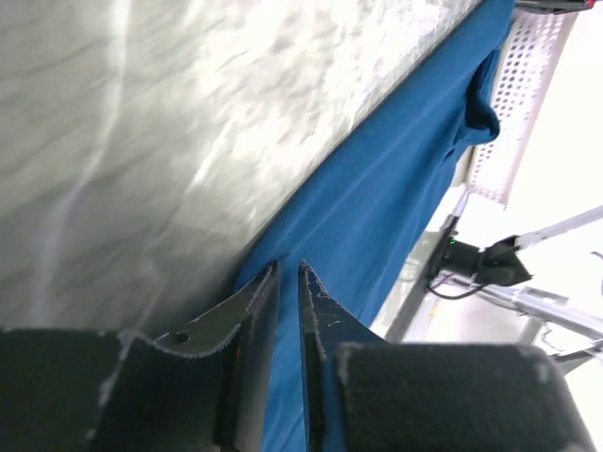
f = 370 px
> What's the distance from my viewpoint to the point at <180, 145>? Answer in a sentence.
The range from the camera to the point at <180, 145> is 93 millimeters.
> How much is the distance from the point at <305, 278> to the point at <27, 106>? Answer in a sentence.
The vector from the point at <305, 278> to the point at <27, 106> has a length of 86 millimeters.
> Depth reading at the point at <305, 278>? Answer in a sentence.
From where the picture was taken, the point at <305, 278> is about 123 millimeters away.
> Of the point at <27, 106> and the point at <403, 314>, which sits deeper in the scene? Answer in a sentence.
Ranking the point at <27, 106> and the point at <403, 314> by depth, the farther comes out as the point at <403, 314>.
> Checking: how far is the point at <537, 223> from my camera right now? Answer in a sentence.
The point at <537, 223> has a depth from the camera of 854 millimeters.
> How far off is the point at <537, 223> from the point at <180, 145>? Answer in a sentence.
The segment joining the point at <180, 145> and the point at <537, 223> has a length of 961 millimeters.
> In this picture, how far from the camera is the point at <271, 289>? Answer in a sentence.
Relative to the camera, the point at <271, 289> sits at a depth of 130 millimeters.
